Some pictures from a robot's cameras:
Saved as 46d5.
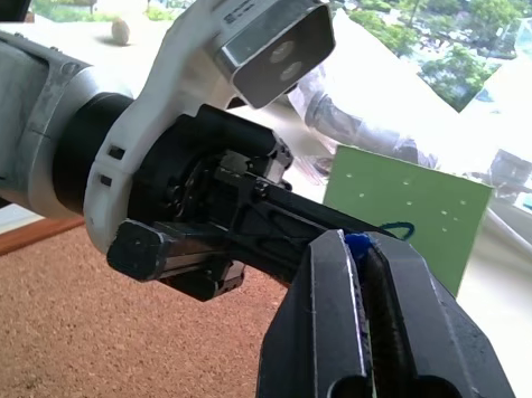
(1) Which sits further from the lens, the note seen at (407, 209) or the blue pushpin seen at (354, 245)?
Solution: The note.
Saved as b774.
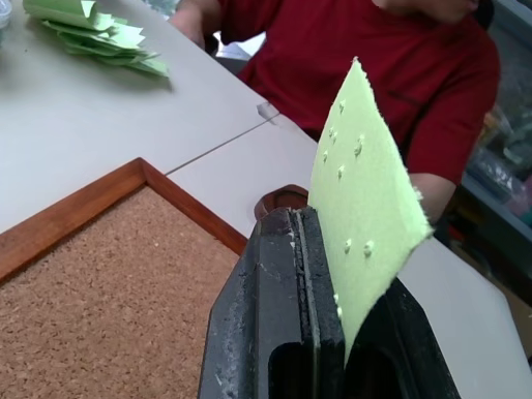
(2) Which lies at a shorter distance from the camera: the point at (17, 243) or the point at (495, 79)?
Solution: The point at (17, 243).
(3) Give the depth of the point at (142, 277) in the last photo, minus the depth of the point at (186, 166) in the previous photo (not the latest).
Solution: 7.4 centimetres.
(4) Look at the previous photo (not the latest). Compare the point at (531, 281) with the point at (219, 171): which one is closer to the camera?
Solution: The point at (219, 171).
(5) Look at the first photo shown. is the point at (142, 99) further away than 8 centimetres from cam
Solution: Yep.
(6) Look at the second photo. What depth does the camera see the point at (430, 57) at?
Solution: 66.2 centimetres.
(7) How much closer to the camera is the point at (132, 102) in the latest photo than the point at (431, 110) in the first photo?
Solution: 8.8 centimetres.
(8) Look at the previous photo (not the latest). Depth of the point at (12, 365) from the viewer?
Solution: 21.8 centimetres.
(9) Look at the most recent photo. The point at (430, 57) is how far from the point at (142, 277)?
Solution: 62.3 centimetres.
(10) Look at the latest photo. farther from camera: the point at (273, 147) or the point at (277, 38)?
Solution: The point at (277, 38).
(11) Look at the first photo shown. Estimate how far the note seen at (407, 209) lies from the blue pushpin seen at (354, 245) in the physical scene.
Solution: 5.8 centimetres.
